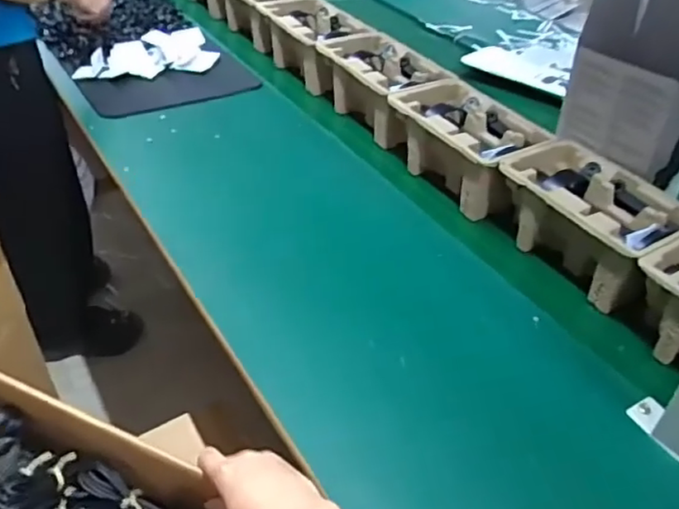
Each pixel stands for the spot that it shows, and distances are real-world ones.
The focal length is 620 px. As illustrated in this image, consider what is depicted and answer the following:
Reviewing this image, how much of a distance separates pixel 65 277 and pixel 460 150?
978 mm

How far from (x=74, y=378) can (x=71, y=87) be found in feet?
2.39

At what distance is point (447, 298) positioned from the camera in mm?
834

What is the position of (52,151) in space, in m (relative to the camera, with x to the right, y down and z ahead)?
(-0.564, -0.203, 1.245)

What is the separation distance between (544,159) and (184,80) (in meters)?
0.72

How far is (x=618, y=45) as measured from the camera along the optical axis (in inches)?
33.74

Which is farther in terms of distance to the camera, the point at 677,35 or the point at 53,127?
the point at 53,127

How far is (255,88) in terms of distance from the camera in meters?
1.19

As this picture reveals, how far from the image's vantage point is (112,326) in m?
1.59

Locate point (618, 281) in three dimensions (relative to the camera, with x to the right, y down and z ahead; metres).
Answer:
(0.334, 0.032, 0.730)

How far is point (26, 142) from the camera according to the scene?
1.21 m

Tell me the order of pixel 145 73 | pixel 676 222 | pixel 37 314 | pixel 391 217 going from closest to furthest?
pixel 676 222, pixel 391 217, pixel 145 73, pixel 37 314

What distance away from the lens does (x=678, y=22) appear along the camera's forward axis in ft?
2.72

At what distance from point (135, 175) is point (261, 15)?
1.490 ft

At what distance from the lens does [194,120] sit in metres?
1.06

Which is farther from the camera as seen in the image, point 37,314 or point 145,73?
point 37,314

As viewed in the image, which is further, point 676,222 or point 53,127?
point 53,127

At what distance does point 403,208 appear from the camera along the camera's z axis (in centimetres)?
89.1

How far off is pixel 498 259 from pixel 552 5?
6.723 ft

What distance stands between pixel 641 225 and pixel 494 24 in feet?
3.26

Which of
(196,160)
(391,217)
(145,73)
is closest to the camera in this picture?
(391,217)

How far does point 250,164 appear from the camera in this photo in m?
1.02

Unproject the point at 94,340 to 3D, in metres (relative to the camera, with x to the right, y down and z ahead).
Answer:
(-0.596, 0.209, 1.538)
